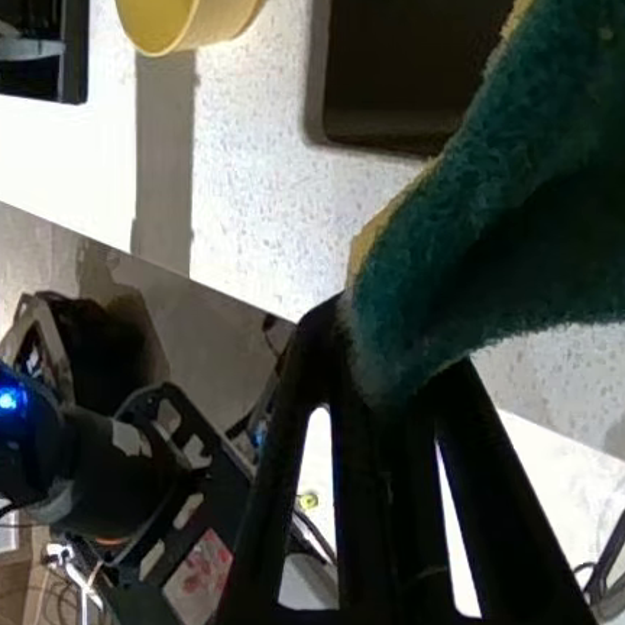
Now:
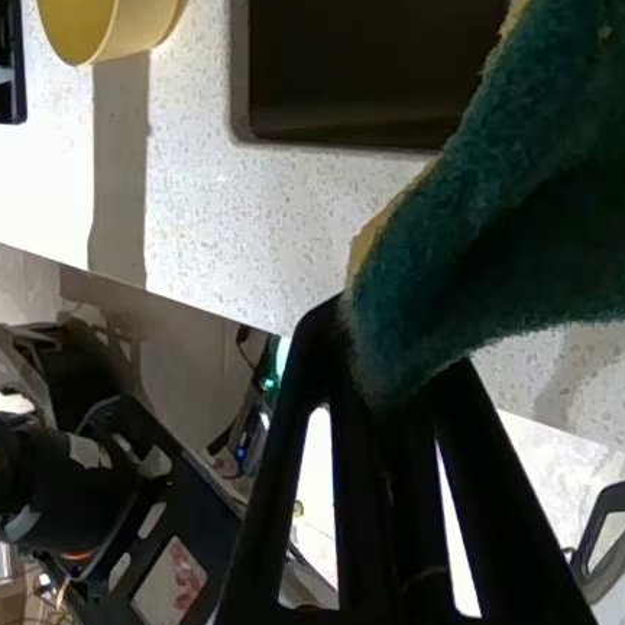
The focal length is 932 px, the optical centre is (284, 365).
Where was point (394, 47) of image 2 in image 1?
[469, 55]
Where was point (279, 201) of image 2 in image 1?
[350, 207]
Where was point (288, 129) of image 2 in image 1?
[364, 134]
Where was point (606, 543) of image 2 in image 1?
out of view
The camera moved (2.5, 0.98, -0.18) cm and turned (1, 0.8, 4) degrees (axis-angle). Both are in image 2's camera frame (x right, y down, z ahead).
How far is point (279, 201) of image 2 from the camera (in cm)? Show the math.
Same point in image 1: (350, 207)
Lens distortion: small
Corrected for the turn = (350, 207) rotated by (-1, -0.8, -4) degrees = (326, 220)
Disparity in x = 326 - 279 = 47 px
Pixels from centre = 326 - 284 = 42 px
Depth = (focal length * move right - pixels from centre * move ahead) / disparity = (932 * 2.5 - 42 * (-0.18)) / 47 = (2330 - (-7.56)) / 47 = 2337.56 / 47 = 49.7 cm
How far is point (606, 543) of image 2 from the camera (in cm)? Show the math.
Same point in image 1: out of view, so can't triangulate
Depth by eye: about 110.7 cm
